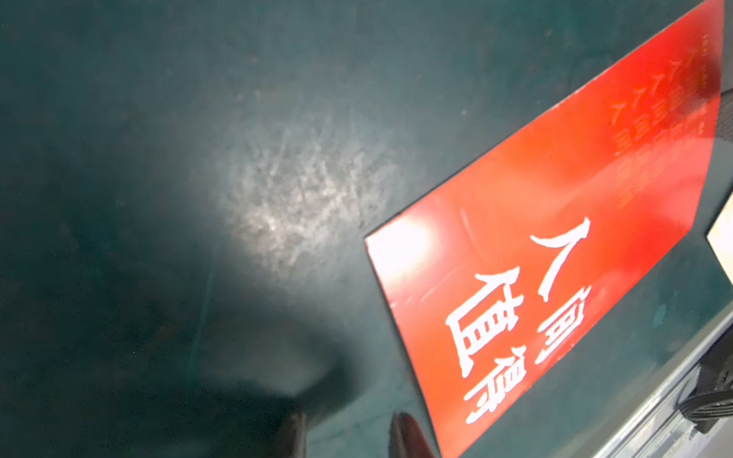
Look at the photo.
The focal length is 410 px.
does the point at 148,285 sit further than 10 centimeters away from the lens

no

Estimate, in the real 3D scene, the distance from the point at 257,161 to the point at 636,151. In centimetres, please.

around 12.8 centimeters

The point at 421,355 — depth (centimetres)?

around 11.3 centimeters

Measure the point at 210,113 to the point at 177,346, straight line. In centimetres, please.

around 4.0 centimeters

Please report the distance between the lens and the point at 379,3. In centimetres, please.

around 7.1 centimeters

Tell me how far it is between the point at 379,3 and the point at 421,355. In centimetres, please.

around 8.2 centimeters

